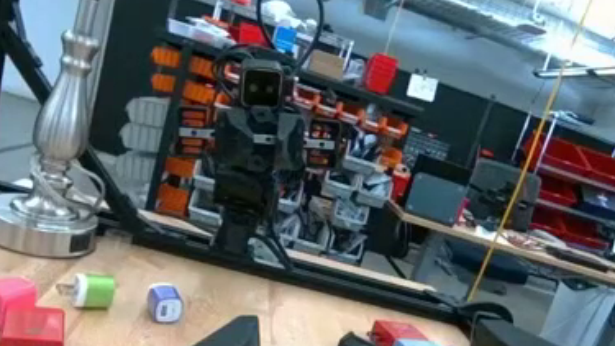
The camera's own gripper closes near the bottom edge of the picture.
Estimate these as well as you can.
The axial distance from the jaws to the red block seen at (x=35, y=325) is 254 millimeters.
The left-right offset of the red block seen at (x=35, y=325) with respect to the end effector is 220 millimeters left.
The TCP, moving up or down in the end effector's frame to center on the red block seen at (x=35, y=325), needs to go 141 millimeters down.
